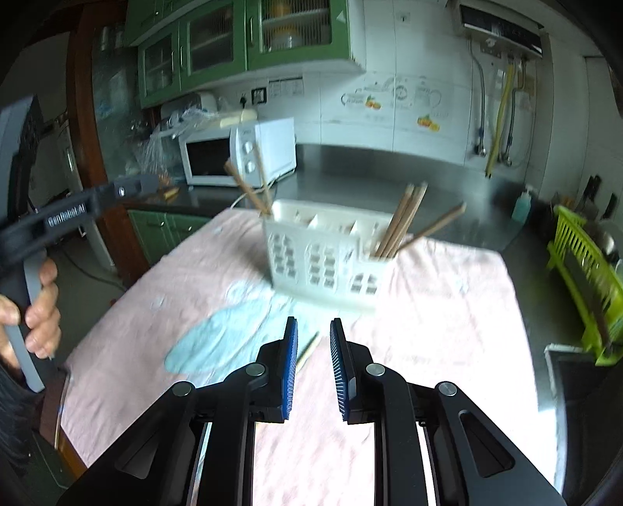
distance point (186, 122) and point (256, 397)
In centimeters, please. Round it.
109
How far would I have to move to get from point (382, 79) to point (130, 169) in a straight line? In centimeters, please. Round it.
138
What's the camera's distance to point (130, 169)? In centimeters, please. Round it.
101
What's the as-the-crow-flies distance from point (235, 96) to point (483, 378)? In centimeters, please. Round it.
141
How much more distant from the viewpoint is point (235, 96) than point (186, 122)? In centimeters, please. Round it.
19
